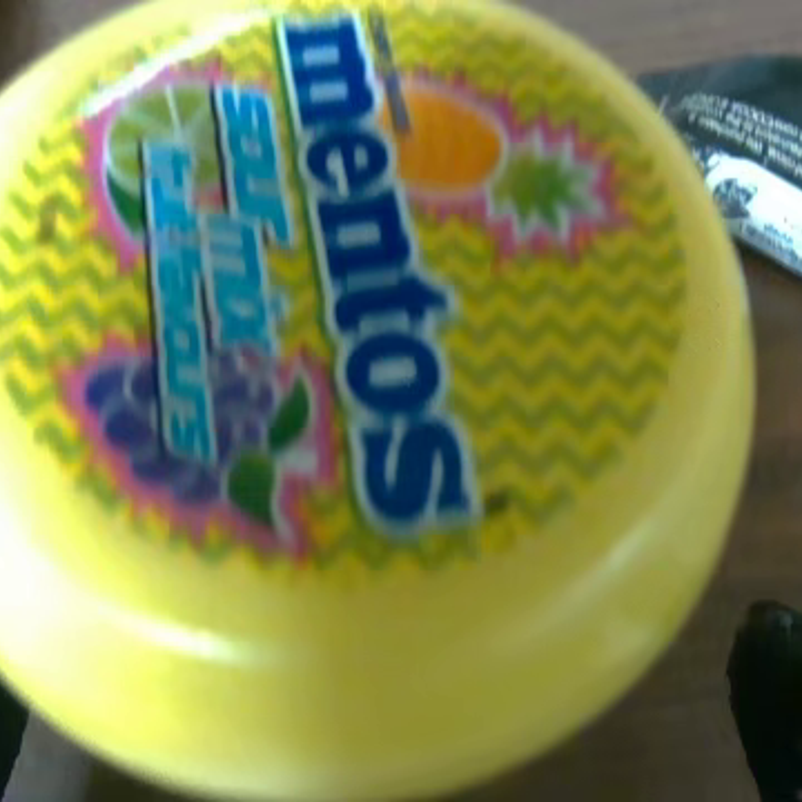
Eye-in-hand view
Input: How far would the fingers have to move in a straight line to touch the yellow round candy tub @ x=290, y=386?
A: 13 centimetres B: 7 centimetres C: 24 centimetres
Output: B
